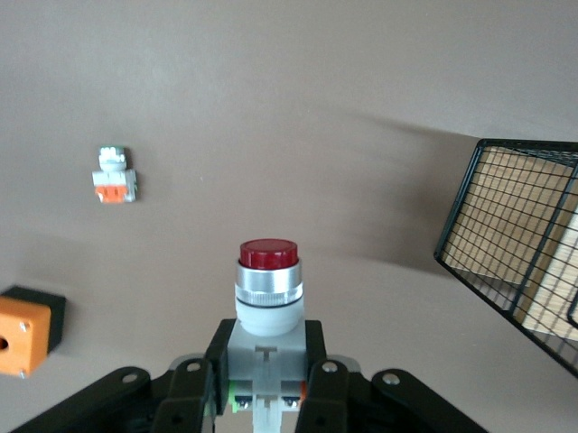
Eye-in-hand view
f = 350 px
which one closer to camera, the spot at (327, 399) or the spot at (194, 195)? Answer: The closer one is the spot at (327, 399).
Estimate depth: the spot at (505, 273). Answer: Depth: 32.7 cm.
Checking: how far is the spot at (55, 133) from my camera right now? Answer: 40.6 cm, roughly.
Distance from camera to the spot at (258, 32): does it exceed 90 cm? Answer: no
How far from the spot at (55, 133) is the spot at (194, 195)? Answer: The distance is about 17.4 cm.
